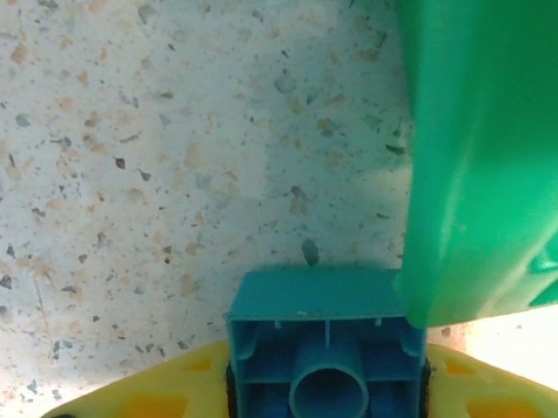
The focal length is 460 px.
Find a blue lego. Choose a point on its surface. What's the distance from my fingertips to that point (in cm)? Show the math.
Where the fingertips would meet: pixel (329, 369), depth: about 9.3 cm
Blue lego: pixel (361, 408), depth: about 7.6 cm
Ahead = object depth - fingertip depth = 7.6 - 9.3 = -1.7 cm
Right of the fingertips: about 0.5 cm
Down from the fingertips: about 0.0 cm
Distance = sqrt(ahead^2 + right^2 + down^2) = sqrt((-1.7)^2 + 0.5^2 + 0.0^2) = 1.8 cm
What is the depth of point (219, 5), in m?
0.08
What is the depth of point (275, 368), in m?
0.08
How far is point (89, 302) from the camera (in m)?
0.10
